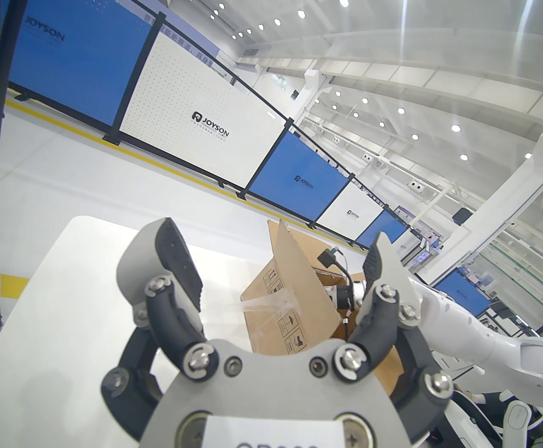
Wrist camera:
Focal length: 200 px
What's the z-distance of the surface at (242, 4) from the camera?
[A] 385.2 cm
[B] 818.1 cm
[B] 818.1 cm
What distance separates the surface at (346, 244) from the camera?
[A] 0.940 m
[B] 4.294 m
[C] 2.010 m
[B] 4.294 m
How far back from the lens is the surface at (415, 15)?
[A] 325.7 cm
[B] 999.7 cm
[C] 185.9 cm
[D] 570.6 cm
[D] 570.6 cm
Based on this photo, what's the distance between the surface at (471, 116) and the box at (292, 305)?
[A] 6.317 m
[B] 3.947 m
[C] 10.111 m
[C] 10.111 m
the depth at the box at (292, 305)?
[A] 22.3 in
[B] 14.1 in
[B] 14.1 in
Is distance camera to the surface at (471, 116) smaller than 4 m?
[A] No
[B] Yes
[A] No
